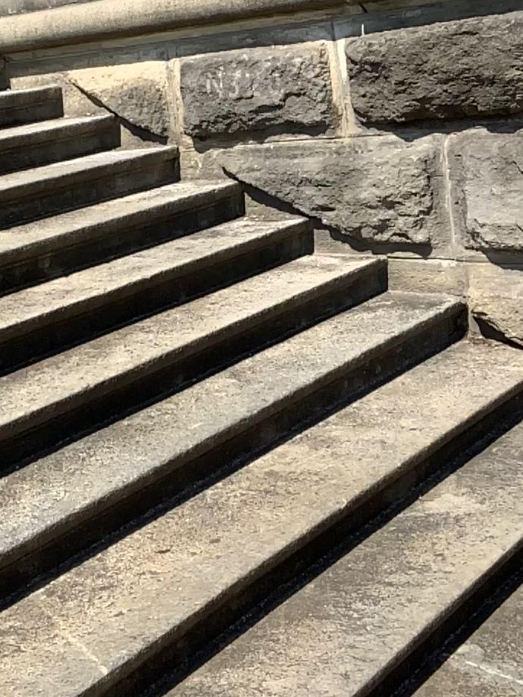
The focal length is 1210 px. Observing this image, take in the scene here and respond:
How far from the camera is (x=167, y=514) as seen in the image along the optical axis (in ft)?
9.90

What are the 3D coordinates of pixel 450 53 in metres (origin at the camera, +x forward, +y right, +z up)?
(4.00, 0.63, 0.98)

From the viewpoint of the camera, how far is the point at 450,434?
3.61 metres

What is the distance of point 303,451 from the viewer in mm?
3390

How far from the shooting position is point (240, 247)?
4432 mm

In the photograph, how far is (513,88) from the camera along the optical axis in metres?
3.95

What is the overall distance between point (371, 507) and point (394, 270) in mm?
1325

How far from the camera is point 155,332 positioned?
12.1 ft

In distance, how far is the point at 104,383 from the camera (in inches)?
134

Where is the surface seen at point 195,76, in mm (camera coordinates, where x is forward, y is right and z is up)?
(4595, -254, 1046)

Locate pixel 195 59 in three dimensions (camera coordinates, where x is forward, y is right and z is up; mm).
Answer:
(4557, -252, 1103)

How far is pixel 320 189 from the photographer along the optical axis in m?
4.46

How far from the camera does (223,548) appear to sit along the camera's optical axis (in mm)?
2861
